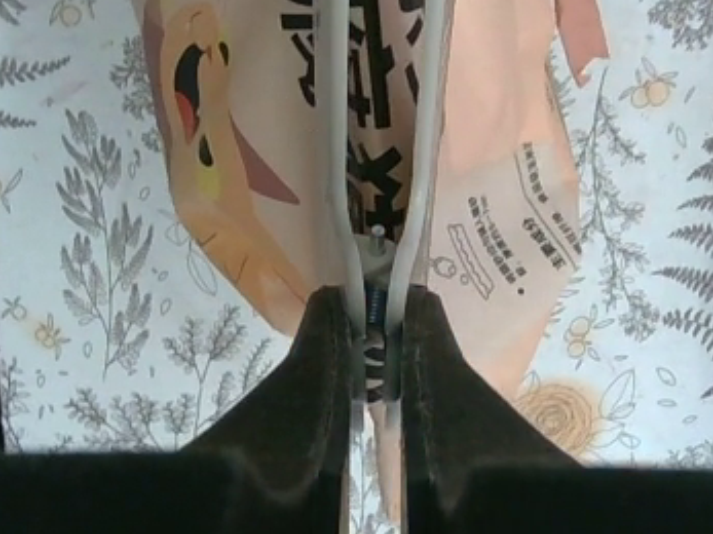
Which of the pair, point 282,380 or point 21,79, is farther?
point 21,79

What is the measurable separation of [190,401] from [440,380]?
26.5 centimetres

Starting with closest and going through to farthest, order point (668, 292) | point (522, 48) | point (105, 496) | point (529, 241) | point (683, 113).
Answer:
1. point (105, 496)
2. point (522, 48)
3. point (529, 241)
4. point (683, 113)
5. point (668, 292)

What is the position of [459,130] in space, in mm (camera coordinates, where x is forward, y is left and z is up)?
(206, -27, 35)

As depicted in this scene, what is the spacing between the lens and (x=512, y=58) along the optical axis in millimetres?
209

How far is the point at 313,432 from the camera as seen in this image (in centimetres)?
8.5

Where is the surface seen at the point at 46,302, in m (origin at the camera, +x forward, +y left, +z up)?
(0.330, 0.124, -0.014)

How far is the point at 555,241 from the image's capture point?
240mm

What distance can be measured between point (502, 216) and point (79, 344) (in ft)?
0.64

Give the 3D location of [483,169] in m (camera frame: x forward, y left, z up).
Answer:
(0.220, -0.035, 0.027)

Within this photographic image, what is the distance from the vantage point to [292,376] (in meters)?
0.10

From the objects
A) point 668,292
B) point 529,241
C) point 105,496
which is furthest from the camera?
point 668,292

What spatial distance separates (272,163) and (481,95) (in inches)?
2.32

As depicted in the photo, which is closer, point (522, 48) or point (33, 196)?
point (522, 48)

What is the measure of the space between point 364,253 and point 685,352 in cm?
26.6

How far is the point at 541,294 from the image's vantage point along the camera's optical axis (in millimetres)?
239

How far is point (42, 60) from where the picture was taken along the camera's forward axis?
30.1 centimetres

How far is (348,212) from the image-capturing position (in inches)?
5.63

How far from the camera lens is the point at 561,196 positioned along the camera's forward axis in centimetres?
24.2

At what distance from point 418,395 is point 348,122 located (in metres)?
0.06

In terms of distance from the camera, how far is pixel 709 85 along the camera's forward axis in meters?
0.32

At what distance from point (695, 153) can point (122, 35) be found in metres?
0.24
